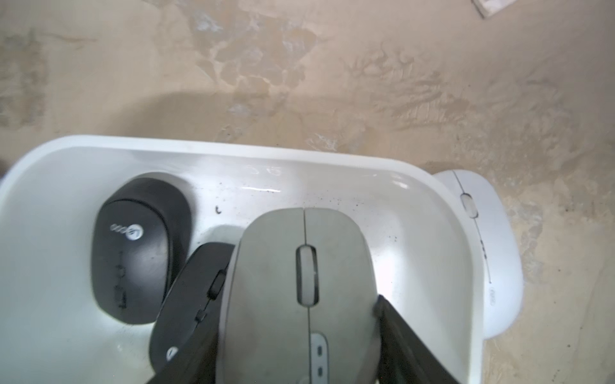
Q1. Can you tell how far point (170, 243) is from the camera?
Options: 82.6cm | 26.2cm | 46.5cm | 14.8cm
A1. 14.8cm

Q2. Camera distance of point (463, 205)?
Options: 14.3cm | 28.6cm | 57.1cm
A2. 14.3cm

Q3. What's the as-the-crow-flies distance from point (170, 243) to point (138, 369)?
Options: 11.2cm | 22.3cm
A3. 11.2cm

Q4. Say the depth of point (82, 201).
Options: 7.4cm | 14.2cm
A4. 14.2cm

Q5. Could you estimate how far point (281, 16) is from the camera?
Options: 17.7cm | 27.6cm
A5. 17.7cm

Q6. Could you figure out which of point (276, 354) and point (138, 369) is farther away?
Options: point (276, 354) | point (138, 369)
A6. point (138, 369)

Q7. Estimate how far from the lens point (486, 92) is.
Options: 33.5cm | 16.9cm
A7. 16.9cm

